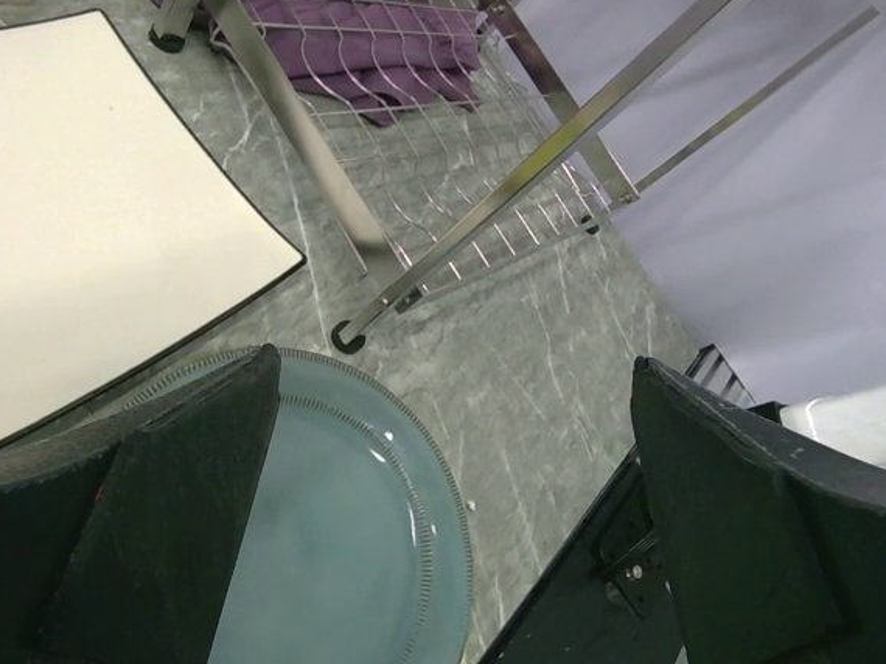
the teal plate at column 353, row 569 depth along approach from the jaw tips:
1.5 cm
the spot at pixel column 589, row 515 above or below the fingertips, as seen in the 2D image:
below
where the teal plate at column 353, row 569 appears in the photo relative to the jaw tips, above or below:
below
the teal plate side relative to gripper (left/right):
left
